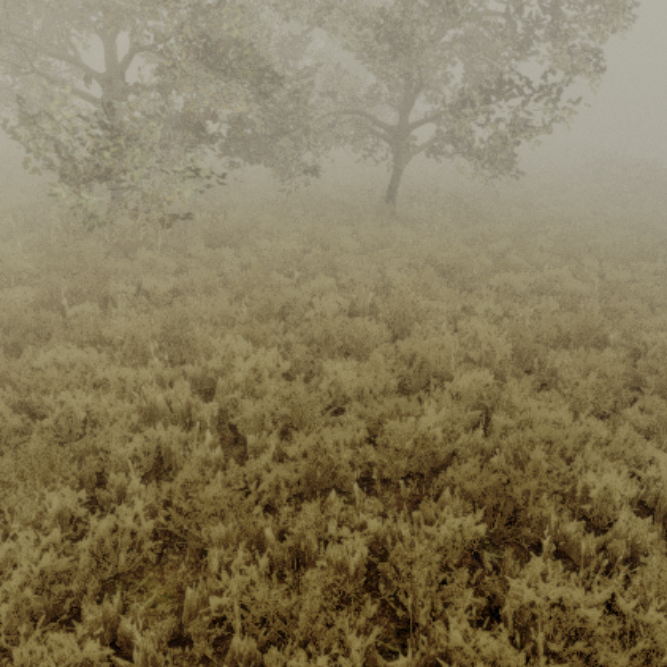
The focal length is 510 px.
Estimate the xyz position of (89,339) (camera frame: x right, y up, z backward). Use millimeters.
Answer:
(-2919, -41, -6504)

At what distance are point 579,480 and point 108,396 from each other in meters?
4.51

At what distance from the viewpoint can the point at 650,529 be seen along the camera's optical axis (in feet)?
14.0

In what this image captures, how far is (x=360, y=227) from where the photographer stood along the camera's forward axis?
12.7 m

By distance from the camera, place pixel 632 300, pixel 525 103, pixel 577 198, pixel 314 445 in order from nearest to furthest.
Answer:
pixel 314 445 → pixel 632 300 → pixel 525 103 → pixel 577 198

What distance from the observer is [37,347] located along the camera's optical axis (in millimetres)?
6969

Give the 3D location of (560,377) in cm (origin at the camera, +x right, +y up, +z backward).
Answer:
(293, -56, -633)

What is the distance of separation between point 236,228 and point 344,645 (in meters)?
9.67

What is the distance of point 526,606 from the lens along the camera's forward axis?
10.7 ft

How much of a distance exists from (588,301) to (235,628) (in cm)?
811

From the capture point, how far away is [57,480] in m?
4.32

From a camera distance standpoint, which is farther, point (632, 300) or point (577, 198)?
point (577, 198)

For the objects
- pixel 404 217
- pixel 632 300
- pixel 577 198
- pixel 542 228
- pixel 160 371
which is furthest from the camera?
pixel 577 198

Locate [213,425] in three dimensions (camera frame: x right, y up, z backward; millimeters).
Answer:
(-1237, -940, -5591)

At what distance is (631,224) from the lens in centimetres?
1636

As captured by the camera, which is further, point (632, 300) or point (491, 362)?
point (632, 300)

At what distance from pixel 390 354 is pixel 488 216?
11.1m

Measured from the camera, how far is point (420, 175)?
24509mm

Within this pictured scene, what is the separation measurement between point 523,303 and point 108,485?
686 cm

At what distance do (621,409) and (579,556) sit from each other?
109 inches

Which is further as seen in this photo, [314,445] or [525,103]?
[525,103]

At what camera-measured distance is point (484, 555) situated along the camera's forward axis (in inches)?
166

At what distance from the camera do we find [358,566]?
3.79 metres
